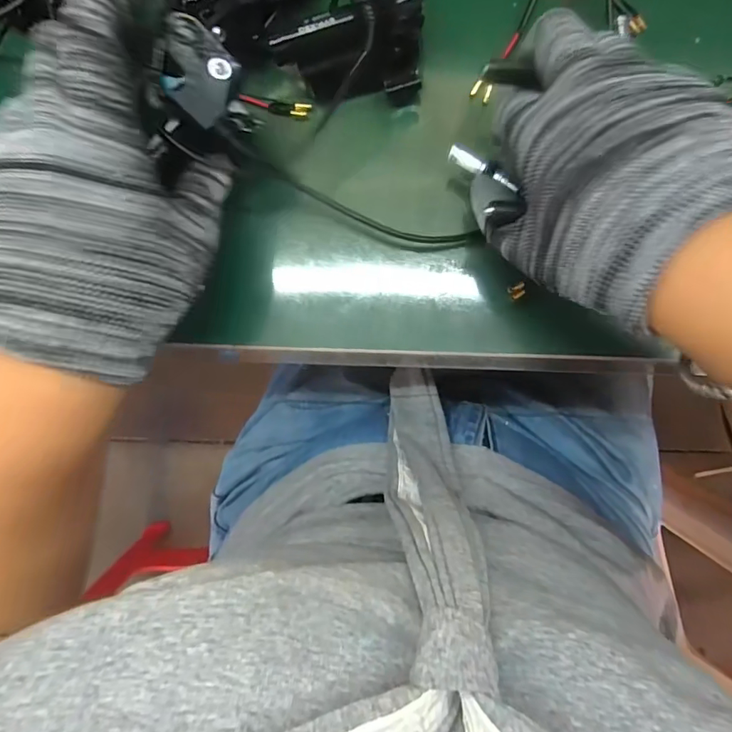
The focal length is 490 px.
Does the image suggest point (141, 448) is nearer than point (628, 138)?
No

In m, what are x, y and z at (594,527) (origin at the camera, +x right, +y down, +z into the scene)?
(0.145, 0.101, 0.306)

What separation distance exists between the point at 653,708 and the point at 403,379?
0.245 metres

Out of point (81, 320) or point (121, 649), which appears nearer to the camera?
point (121, 649)

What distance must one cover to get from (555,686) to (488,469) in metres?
0.149

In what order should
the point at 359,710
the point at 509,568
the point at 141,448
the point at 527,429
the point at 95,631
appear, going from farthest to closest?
the point at 141,448 > the point at 527,429 > the point at 509,568 > the point at 95,631 > the point at 359,710

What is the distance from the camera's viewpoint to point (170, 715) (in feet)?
0.512

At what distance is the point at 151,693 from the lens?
158 mm

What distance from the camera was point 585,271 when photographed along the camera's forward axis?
175 mm

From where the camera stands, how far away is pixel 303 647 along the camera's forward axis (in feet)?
0.545

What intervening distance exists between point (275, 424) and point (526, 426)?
0.207m

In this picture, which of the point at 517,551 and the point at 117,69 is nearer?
the point at 117,69

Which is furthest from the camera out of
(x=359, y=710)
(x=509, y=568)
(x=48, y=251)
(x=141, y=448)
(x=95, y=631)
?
(x=141, y=448)

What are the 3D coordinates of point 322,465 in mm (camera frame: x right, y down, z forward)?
(-27, 65, 338)

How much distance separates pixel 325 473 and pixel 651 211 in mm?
245

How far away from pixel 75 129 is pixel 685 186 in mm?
216

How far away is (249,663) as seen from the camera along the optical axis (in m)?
0.160

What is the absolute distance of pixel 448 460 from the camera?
29.4 centimetres

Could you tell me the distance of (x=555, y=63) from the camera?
0.180 meters

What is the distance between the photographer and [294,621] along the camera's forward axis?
16.9cm

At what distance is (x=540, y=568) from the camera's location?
24.6cm

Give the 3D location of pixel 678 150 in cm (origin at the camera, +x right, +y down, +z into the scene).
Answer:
(10.8, -7.4, 15.4)

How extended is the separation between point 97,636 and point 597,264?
20.3 centimetres
